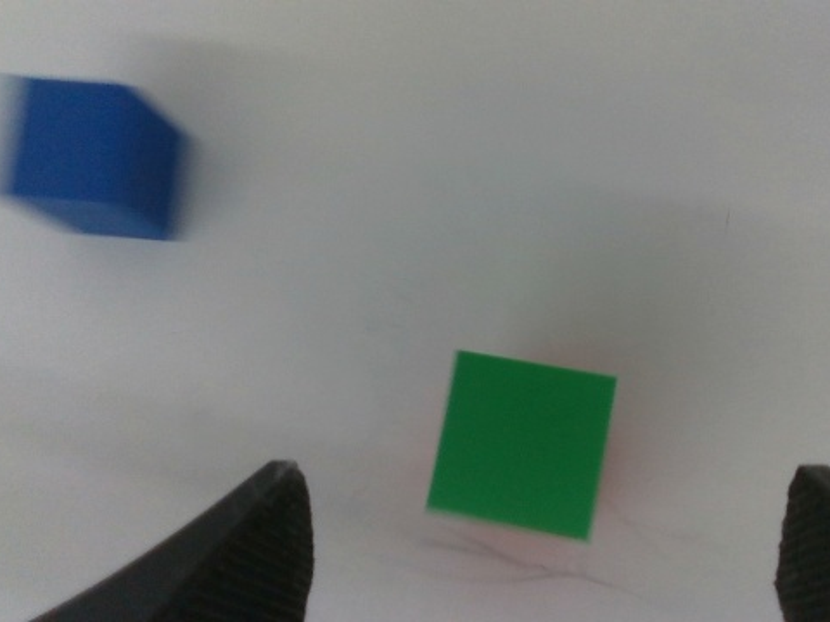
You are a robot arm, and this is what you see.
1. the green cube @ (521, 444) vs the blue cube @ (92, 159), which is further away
blue cube
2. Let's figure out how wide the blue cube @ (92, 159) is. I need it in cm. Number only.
7.4
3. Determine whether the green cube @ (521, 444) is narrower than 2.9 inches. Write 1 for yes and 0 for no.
1
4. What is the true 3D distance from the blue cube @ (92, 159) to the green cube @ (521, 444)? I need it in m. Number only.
0.214
